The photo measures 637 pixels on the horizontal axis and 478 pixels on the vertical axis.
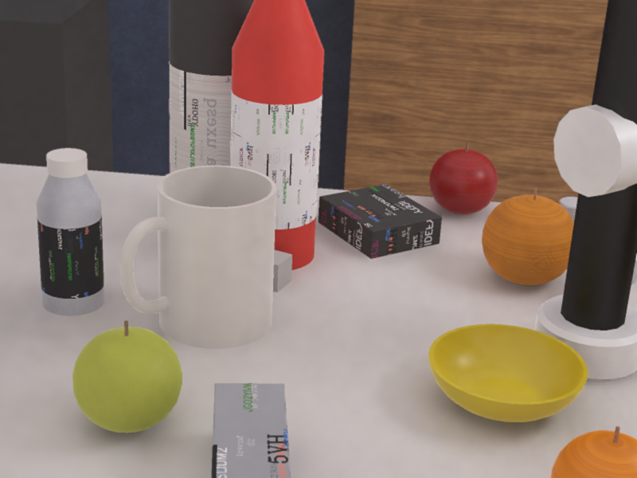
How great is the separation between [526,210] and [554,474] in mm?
327

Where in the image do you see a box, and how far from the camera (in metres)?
(379, 221), 1.030 metres

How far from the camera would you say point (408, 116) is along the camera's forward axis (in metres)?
2.856

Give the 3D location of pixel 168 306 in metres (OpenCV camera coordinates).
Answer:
(-0.113, 0.051, 0.864)

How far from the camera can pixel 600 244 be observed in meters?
0.816

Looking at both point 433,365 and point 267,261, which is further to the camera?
point 267,261

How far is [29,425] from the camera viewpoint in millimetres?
758

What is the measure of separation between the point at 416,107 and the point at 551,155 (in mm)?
360

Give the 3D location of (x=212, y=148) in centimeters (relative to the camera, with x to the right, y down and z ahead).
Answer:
(-9.3, -7.9, 100.4)

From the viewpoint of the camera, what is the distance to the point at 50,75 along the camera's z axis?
2.374 m

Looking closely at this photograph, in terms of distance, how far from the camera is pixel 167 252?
0.847 meters

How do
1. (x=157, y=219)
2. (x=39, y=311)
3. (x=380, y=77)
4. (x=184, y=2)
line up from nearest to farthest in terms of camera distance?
(x=157, y=219) < (x=39, y=311) < (x=184, y=2) < (x=380, y=77)

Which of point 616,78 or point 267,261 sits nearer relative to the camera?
point 616,78

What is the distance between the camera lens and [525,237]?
0.944 meters

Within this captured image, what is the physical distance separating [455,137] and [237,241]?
6.858 ft

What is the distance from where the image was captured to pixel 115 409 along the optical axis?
0.722 m

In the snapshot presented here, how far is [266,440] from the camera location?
0.685 meters

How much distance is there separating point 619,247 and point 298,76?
11.36 inches
